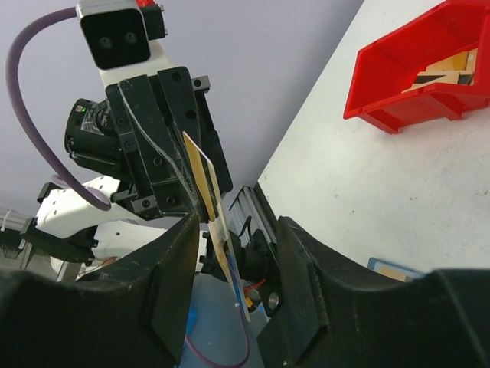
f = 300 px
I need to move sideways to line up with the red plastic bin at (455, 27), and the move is 0.268 metres right.
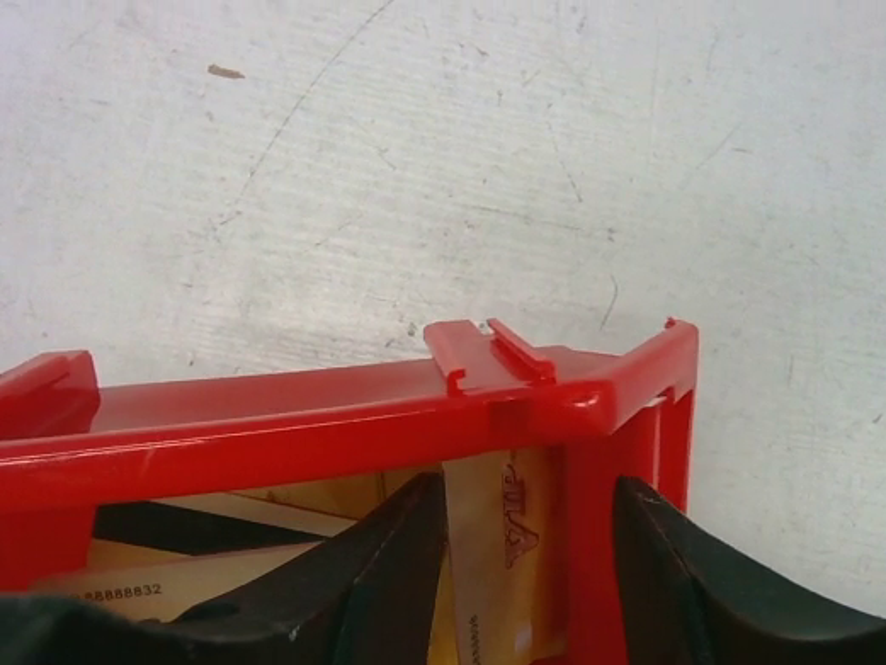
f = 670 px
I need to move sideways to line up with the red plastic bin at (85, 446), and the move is 0.059 metres left.
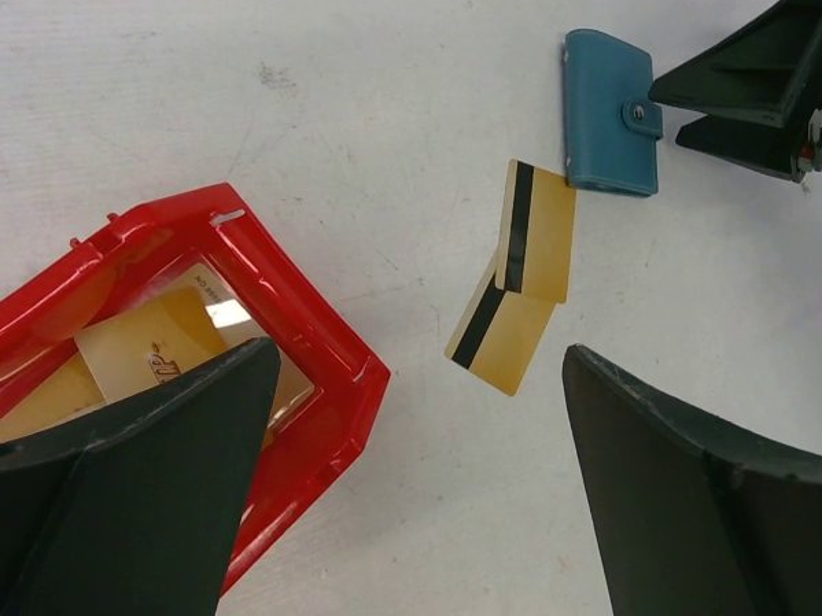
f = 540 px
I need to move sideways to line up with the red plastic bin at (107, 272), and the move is 0.112 metres left.
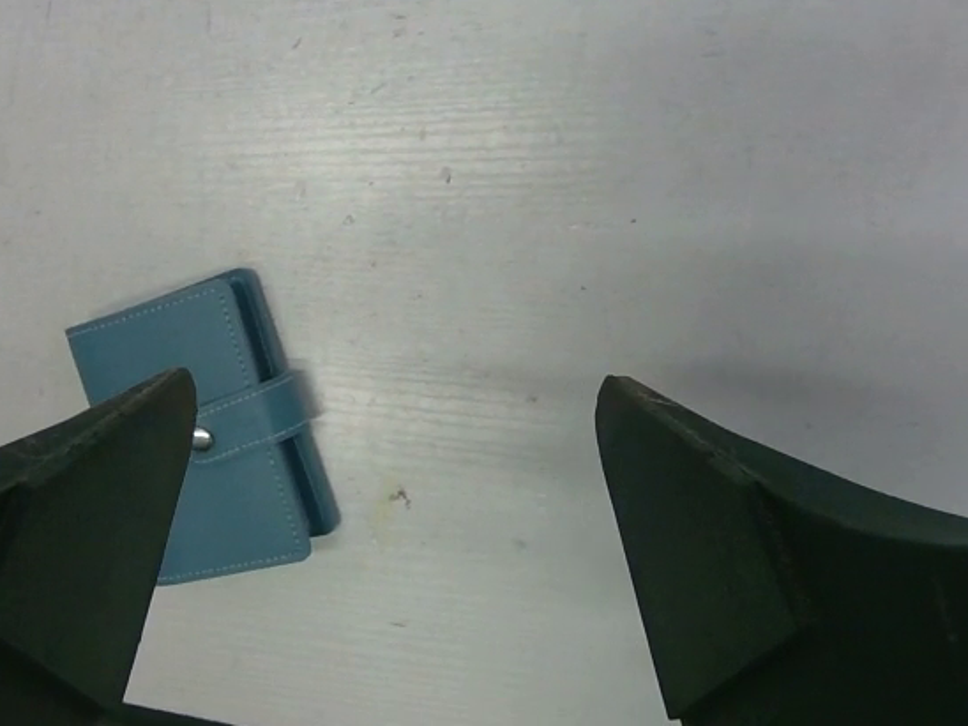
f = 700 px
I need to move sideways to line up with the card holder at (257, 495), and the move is 0.051 metres left.
